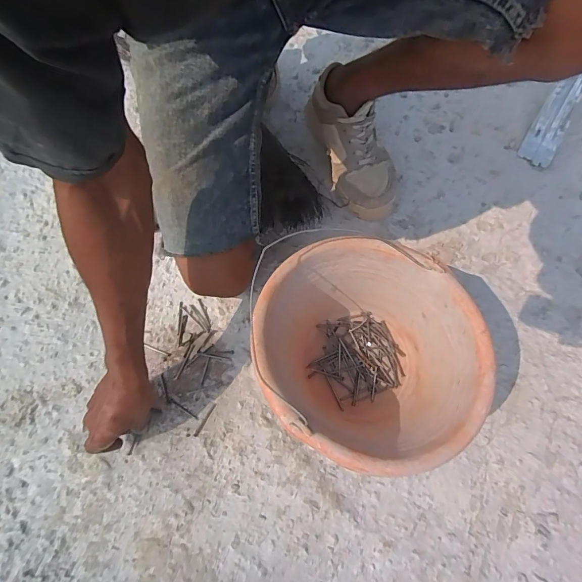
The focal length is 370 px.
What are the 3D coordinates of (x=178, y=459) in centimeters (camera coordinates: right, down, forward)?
(-15.9, 23.8, 52.6)

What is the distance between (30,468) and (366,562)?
474 millimetres

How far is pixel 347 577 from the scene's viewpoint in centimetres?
47.9

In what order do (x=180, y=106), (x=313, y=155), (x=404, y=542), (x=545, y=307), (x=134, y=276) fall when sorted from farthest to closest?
(x=313, y=155)
(x=545, y=307)
(x=404, y=542)
(x=180, y=106)
(x=134, y=276)

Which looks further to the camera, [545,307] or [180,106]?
[545,307]

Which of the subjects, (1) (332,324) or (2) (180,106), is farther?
(1) (332,324)

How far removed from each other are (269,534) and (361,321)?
319mm

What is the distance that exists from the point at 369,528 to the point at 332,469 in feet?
0.278

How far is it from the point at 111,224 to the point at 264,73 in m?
0.290

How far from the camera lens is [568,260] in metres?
0.616

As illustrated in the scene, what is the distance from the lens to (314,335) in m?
0.575

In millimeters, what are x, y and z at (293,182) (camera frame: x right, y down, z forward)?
(4, -178, 611)

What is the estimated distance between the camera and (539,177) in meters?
0.666

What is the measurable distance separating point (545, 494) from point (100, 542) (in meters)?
0.600

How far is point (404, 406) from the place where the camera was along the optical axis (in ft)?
1.668

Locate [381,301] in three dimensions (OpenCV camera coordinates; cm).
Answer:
(12.5, 1.5, 51.7)

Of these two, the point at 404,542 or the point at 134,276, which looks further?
the point at 404,542

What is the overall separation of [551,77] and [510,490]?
505 mm

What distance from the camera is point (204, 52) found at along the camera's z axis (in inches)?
17.22

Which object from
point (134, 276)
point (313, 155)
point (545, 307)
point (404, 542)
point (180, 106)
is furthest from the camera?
point (313, 155)

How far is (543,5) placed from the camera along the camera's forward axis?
29.1 cm

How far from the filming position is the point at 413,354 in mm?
538

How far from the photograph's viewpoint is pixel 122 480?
20.24 inches
